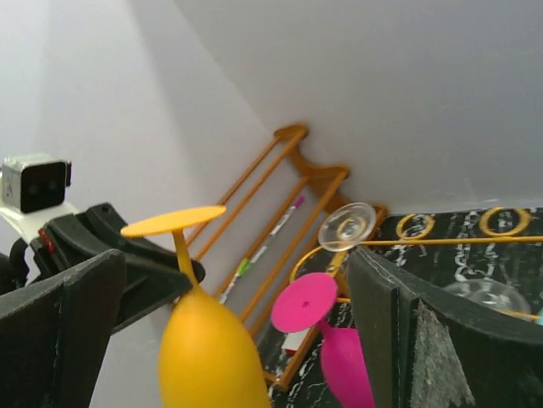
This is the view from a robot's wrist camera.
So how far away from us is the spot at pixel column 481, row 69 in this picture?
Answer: Approx. 64.2 cm
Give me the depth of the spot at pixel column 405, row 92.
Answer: Approx. 73.5 cm
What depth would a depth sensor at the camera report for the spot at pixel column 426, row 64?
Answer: Approx. 68.2 cm
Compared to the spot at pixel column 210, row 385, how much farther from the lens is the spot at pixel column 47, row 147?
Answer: Approx. 41.1 cm
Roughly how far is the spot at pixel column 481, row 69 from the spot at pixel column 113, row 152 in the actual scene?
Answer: Approx. 66.3 cm
